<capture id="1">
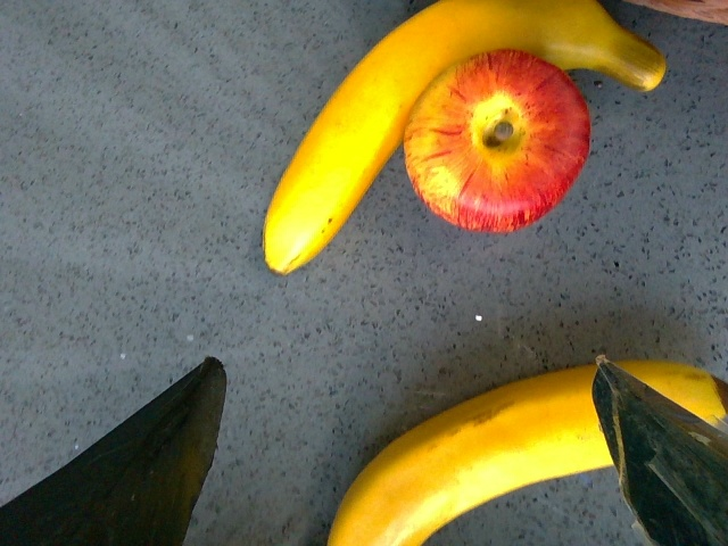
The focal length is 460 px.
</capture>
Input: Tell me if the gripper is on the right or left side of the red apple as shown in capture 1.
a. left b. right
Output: a
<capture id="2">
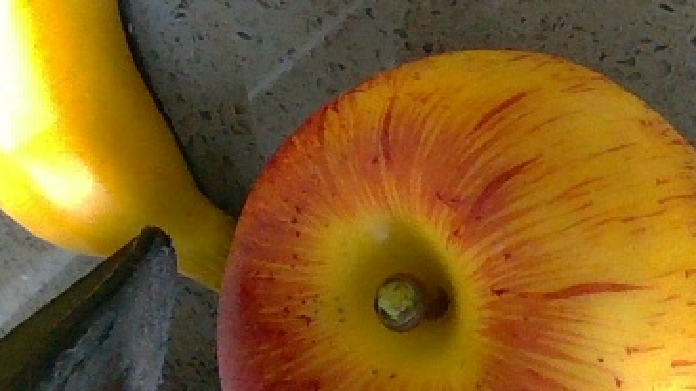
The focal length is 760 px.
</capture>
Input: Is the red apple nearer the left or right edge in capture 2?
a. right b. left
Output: a
